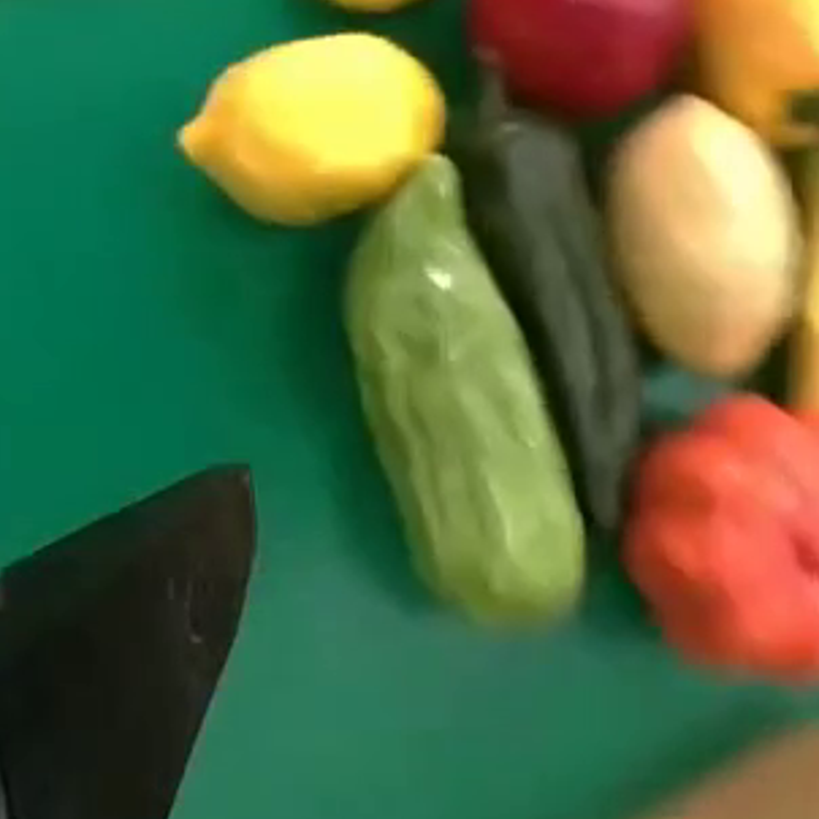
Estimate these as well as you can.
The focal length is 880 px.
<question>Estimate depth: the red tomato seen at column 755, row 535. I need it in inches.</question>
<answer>9.4in</answer>
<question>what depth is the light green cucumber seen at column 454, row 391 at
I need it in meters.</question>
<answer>0.226m</answer>
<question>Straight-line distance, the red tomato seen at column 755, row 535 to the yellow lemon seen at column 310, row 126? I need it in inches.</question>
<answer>6.3in</answer>
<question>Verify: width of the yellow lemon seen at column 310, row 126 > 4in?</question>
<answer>no</answer>
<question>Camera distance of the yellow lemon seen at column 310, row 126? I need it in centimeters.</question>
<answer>22.5cm</answer>
